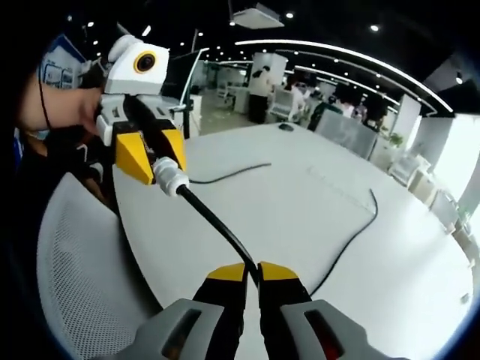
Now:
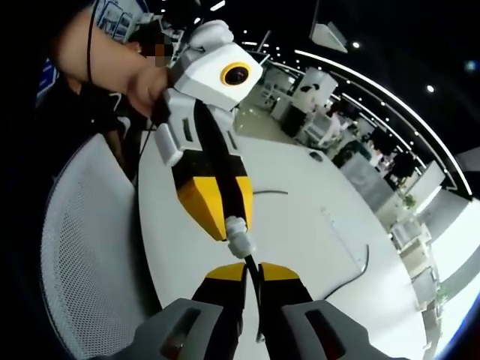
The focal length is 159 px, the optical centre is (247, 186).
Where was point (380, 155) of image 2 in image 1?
[351, 108]
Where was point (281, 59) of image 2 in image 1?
[226, 56]
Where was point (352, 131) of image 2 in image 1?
[317, 97]
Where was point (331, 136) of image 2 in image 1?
[298, 108]
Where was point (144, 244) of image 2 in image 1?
[137, 259]
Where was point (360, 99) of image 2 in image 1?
[313, 65]
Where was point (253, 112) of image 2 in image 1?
[218, 116]
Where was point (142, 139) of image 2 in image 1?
[113, 169]
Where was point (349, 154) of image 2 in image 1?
[320, 116]
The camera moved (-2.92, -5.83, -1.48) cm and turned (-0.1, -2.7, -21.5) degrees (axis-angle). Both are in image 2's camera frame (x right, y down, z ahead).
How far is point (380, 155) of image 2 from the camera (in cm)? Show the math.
Match in image 1: (351, 108)
Lens distortion: too large to triangulate
Estimated depth ≈ 208.9 cm
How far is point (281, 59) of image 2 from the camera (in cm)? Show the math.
Match in image 1: (226, 56)
Lens distortion: too large to triangulate
Estimated depth ≈ 424.8 cm
